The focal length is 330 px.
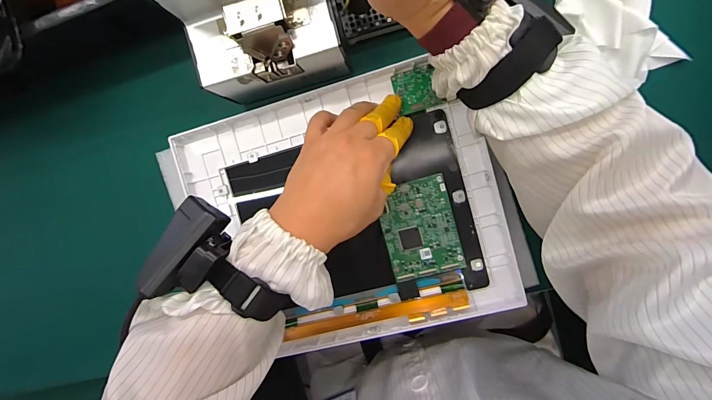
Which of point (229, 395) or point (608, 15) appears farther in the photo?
point (608, 15)

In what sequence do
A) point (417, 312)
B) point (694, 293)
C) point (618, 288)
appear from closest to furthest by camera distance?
point (694, 293) < point (618, 288) < point (417, 312)

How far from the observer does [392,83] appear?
0.329m

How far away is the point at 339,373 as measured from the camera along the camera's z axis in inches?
21.97

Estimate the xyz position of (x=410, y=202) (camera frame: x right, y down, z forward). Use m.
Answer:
(0.053, 0.002, 0.329)

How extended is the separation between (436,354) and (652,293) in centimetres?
22.9

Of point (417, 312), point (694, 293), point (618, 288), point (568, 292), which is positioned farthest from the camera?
point (417, 312)

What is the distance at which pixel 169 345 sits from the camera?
22.0 centimetres

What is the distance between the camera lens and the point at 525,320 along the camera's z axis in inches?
19.95

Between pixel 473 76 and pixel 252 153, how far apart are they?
23.0 cm

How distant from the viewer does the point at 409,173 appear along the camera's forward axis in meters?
0.327

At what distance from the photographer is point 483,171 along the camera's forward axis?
329 mm

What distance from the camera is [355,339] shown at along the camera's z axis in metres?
0.344

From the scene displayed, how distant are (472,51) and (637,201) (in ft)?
0.478

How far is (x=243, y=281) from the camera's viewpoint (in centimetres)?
23.0

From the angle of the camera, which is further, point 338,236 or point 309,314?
point 309,314

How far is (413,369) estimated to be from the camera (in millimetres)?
364

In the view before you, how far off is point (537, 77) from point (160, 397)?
1.063ft

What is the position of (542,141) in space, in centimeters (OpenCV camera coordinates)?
(12.9, -4.0, 23.1)

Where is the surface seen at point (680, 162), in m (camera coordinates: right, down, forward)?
(0.213, -0.025, 0.220)

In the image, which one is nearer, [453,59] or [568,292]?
[453,59]

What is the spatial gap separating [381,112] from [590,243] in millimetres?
195

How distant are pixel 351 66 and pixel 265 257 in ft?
0.717
